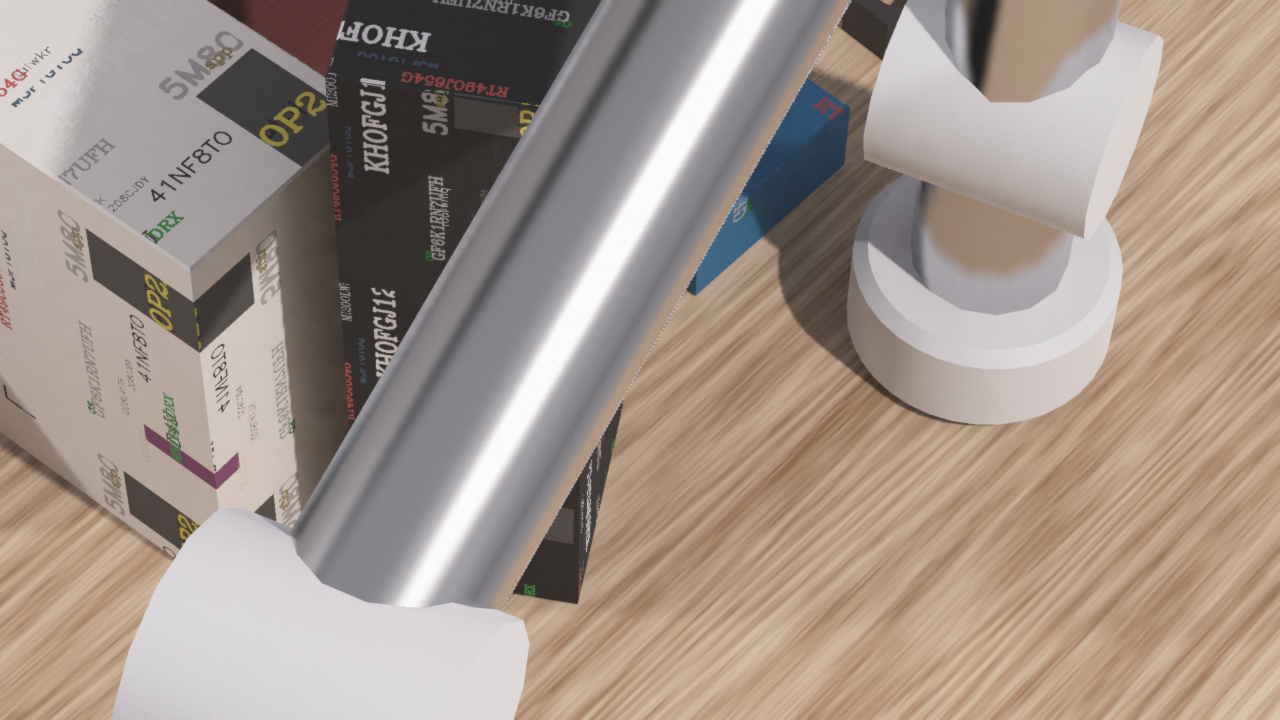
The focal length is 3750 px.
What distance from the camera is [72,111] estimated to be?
94.8 centimetres

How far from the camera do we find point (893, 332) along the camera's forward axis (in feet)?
3.479

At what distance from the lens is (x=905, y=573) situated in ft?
3.444

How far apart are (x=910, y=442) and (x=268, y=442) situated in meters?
0.191

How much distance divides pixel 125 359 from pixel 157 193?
2.50 inches

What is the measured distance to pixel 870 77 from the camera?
3.796 ft

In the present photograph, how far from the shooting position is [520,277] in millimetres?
749

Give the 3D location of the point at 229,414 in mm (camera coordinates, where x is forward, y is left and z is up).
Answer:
(978, 107, -14)

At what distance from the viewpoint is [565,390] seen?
0.749 meters

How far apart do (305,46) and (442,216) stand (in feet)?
0.749

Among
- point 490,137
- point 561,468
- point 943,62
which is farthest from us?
point 943,62

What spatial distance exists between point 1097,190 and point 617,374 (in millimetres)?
277

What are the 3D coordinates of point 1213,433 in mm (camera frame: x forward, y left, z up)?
(1080, -165, -21)

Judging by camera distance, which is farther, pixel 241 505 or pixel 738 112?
pixel 241 505

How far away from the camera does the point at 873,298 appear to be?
106.5cm

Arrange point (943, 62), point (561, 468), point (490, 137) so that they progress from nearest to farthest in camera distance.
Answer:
point (561, 468), point (490, 137), point (943, 62)

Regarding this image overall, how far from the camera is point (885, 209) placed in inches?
42.58

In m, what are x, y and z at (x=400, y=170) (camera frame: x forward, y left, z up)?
(0.899, 0.057, 0.045)

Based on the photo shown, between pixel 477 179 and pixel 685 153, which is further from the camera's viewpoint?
pixel 477 179

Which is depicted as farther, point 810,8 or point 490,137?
point 490,137

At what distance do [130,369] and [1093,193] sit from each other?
0.258 metres

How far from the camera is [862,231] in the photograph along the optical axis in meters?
1.079

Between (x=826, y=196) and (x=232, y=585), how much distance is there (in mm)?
426
